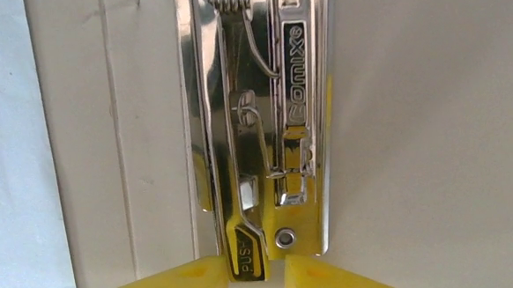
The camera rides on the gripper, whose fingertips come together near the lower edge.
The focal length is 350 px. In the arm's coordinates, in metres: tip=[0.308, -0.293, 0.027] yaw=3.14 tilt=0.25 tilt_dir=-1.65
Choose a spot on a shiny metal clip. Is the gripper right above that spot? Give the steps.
Shiny metal clip: at (263, 109)
Going straight down, the gripper lands at: (255, 271)
Gap right in the picture ≈ 0.002 m
Gap up in the picture ≈ 0.044 m
Picture right, in the arm's axes = (cos(yaw), sin(yaw)) = (cos(3.14), sin(3.14)) = (-1.000, 0.002)
Picture up, in the arm's axes = (-sin(yaw), cos(yaw)) = (-0.002, -1.000)
Move = gap right · picture right + gap up · picture up = 0.002 · (-1.000, 0.002) + 0.044 · (-0.002, -1.000) = (-0.002, -0.044) m
New position = tip + move = (0.308, -0.293) + (-0.002, -0.044) = (0.306, -0.337) m
Distance to move = √((-0.002)² + (-0.044)²) = 0.044 m
Lined up (within 0.02 m)? 0.044 ≥ 0.02, so no
